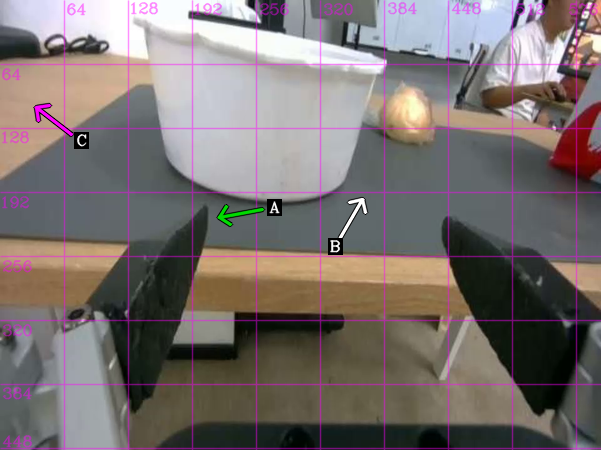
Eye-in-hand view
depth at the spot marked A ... 251 mm
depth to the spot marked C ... 372 mm
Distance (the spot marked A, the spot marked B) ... 147 mm
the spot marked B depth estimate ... 317 mm
